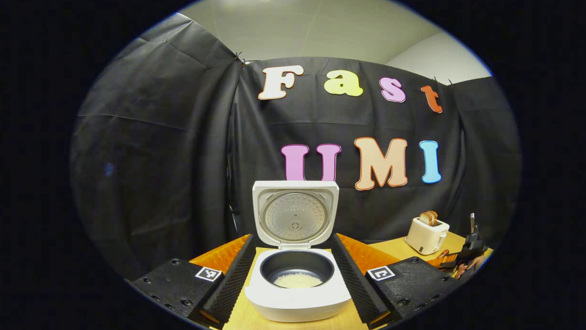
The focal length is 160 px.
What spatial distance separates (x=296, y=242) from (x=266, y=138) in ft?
2.03

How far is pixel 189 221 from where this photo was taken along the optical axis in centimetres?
45.4

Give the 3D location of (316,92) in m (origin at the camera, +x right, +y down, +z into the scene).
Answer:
(0.136, -0.485, 0.799)

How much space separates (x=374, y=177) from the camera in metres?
0.73

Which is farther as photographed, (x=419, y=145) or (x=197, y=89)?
(x=419, y=145)

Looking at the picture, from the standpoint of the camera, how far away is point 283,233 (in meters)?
0.41

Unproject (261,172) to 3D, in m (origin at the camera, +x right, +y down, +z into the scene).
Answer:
(-0.169, 0.047, 0.801)

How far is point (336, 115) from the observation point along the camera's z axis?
770 mm

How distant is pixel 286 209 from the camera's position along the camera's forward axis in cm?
39.8

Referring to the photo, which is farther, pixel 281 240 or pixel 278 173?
pixel 278 173

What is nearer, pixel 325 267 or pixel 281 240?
pixel 325 267

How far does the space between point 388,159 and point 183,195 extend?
98.1 cm

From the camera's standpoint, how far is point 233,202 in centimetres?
77.0

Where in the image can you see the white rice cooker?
(298, 293)

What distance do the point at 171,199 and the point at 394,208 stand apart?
1.07 meters

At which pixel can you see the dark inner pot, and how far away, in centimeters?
[296,267], 39.3 centimeters

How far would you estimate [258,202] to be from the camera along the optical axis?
15.40 inches

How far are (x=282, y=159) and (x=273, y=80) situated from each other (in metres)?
0.59

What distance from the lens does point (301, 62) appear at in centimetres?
83.1
